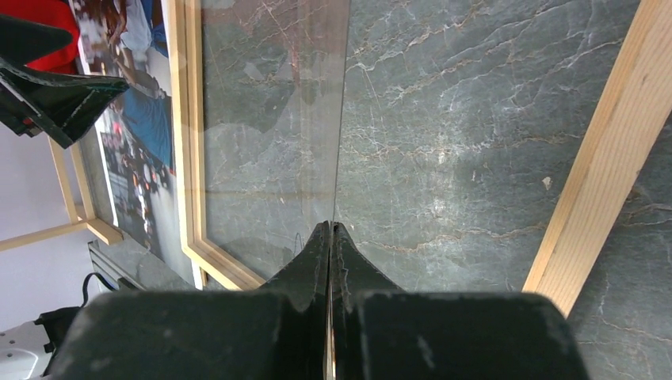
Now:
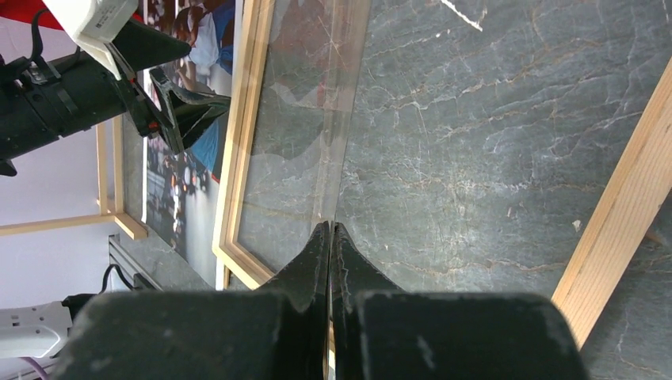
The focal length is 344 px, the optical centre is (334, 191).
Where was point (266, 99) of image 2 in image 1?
[209, 80]
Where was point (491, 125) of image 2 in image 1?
[444, 79]
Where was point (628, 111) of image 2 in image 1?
[593, 43]
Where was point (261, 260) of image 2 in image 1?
[232, 254]
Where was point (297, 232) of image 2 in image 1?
[263, 220]
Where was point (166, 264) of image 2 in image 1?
[146, 266]
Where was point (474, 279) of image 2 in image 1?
[445, 252]
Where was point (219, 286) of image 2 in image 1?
[198, 285]
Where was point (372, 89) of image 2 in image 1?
[313, 55]
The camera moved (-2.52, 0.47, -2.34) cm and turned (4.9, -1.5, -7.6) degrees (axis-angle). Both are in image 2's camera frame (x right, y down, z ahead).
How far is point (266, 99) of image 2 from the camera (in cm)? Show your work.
Same point in image 1: (209, 80)
Lens distortion: small
Without the rotation = (209, 80) rotated by (-4.9, 1.5, 7.6) degrees = (235, 98)
Shift in x = 235 - 266 = -31 px
Pixels from centre = 235 - 334 = -99 px
Depth = (focal length × move right - pixels from centre × move ahead) / shift = (344 × (-2.52) - (-99) × (-2.34)) / (-31) = (-866.88 - 231.66) / (-31) = -1098.54 / (-31) = 35.4 cm
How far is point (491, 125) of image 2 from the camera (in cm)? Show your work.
Same point in image 1: (444, 79)
Lens distortion: small
Without the rotation = (444, 79) rotated by (-4.9, 1.5, 7.6) degrees = (463, 126)
Shift in x = 463 - 491 = -28 px
Pixels from centre = 463 - 334 = 129 px
Depth = (focal length × move right - pixels from centre × move ahead) / shift = (344 × (-2.52) - 129 × (-2.34)) / (-28) = (-866.88 - (-301.86)) / (-28) = -565.02 / (-28) = 20.2 cm
